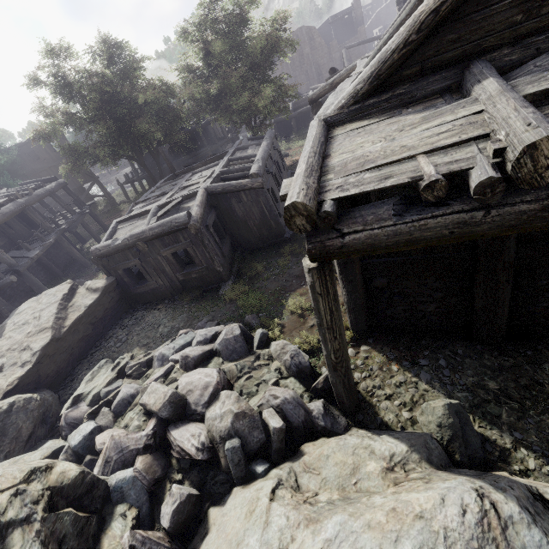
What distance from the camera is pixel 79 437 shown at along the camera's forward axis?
595cm

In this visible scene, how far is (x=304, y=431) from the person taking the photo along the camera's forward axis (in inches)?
199

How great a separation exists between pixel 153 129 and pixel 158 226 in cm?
1530

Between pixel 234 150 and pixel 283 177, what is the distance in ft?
10.7

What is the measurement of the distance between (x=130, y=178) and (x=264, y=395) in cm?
3569

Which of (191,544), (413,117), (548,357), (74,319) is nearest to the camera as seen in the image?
(413,117)

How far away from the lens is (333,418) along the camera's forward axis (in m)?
5.12

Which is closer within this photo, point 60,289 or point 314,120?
point 314,120

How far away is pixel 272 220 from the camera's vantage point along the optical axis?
11812 mm

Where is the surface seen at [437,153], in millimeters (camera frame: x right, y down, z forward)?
(1771, -1322, 2990)

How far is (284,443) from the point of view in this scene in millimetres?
4711

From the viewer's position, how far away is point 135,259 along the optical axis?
10.6 metres

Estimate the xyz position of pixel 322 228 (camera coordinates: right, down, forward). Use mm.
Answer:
(575, -554, 3316)

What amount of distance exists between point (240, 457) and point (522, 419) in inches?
187

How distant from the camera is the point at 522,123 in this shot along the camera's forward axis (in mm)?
2445

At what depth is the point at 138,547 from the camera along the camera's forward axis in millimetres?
3791

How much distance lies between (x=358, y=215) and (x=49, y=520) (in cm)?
550

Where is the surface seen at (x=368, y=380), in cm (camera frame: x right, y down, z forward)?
(202, 228, 591)

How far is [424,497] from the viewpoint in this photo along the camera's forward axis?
2.84 meters

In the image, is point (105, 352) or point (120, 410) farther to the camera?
point (105, 352)

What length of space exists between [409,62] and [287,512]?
6270 millimetres

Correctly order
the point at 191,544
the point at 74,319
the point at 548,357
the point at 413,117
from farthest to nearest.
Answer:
the point at 74,319
the point at 548,357
the point at 191,544
the point at 413,117
